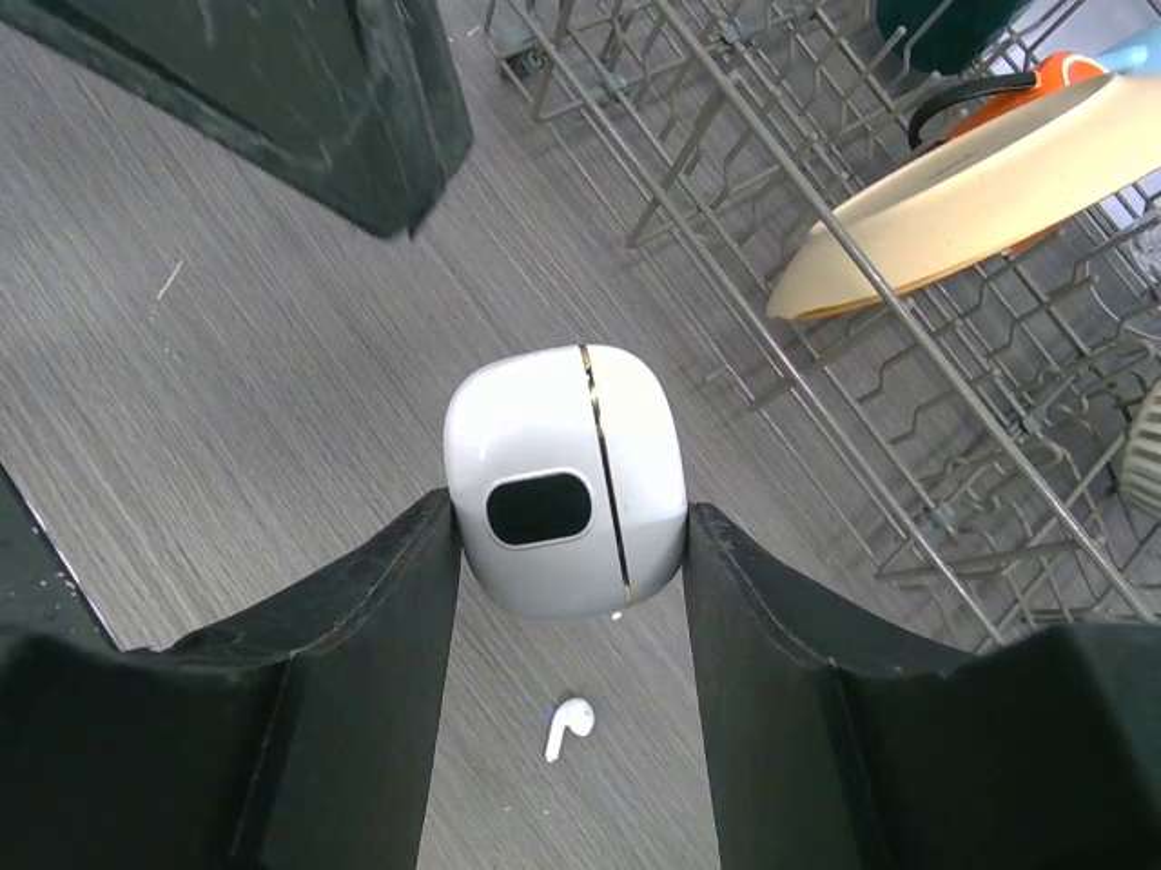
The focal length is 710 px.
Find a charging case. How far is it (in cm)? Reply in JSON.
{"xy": [566, 479], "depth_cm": 12.7}
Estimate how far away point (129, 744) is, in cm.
4.5
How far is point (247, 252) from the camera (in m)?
0.36
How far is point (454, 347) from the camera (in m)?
0.38
